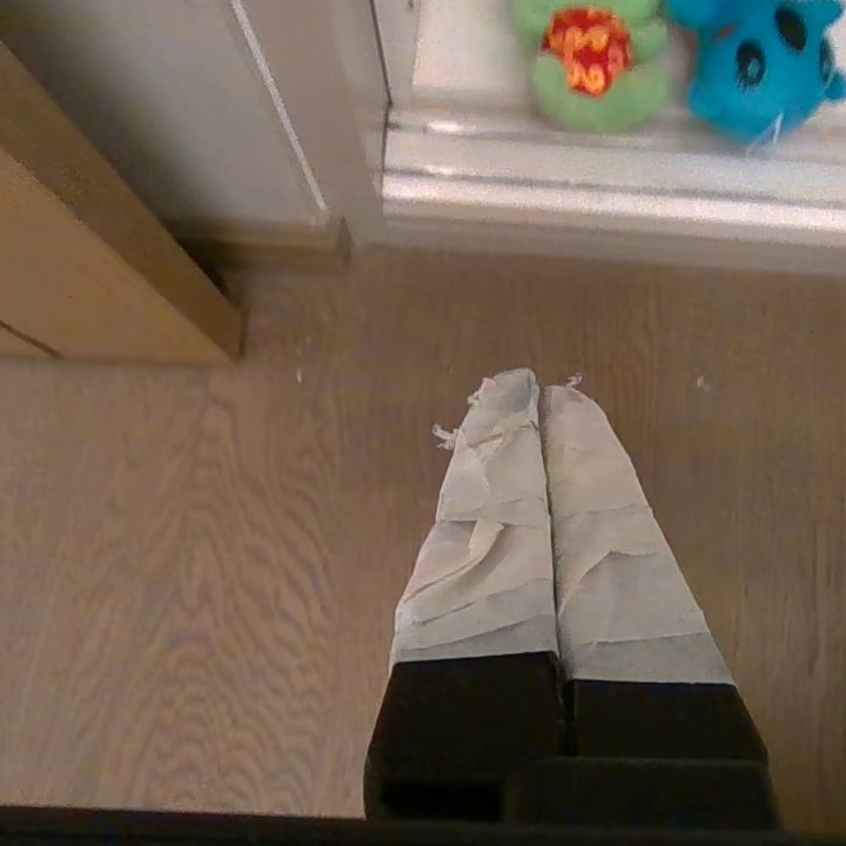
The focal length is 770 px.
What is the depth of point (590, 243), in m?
0.681
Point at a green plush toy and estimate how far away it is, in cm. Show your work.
Position in the image: (602, 37)
Edge pixels: (534, 66), (662, 66)
Span in the image = 662 - 534 = 128 px
Physical span: about 10.2 cm
Distance from the camera = focal length * physical span / span in the image = 770 * 10.2 / 128 = 61.4 cm
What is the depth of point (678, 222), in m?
0.643
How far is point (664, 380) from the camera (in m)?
0.677
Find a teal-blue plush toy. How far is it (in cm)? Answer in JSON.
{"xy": [769, 78], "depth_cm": 55.4}
